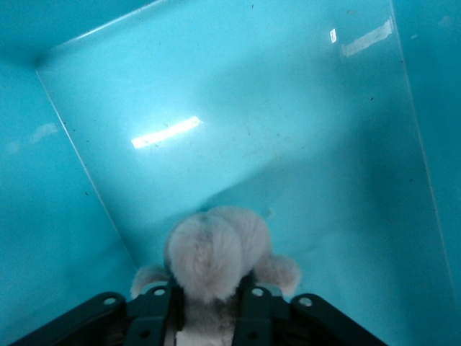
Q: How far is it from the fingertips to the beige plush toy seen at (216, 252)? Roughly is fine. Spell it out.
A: four centimetres
